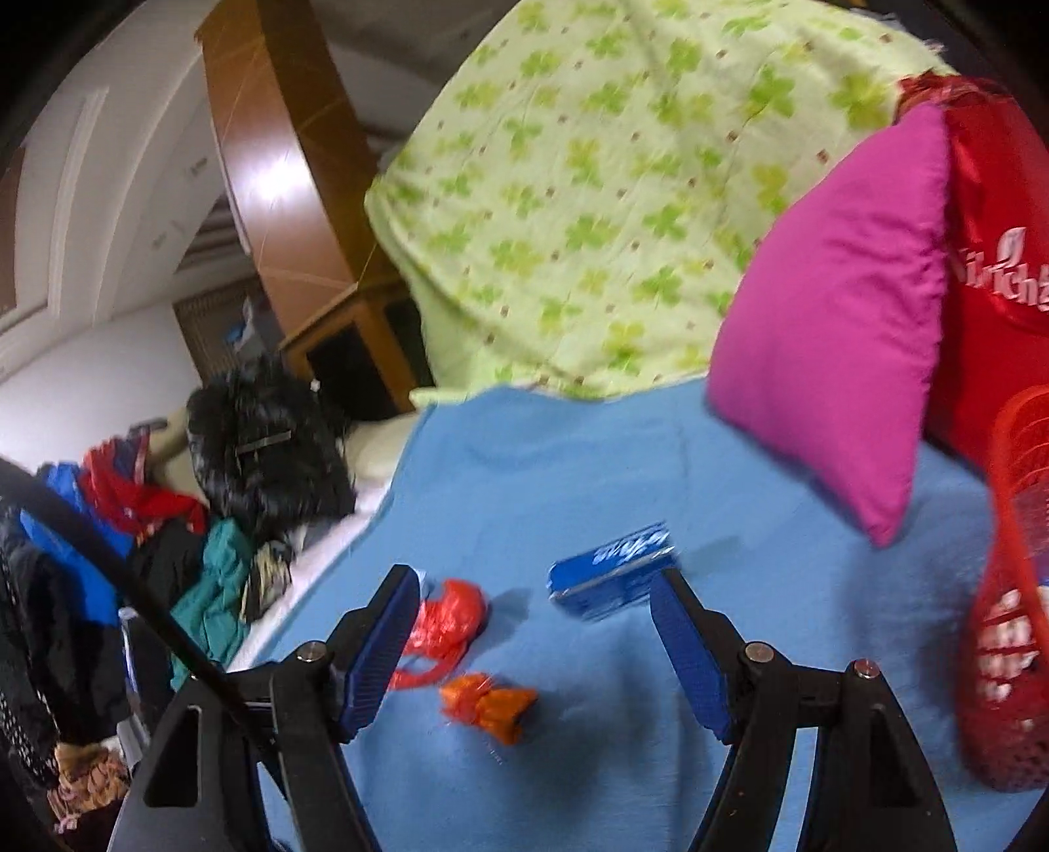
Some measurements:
the blue carton length estimate	9.0 centimetres
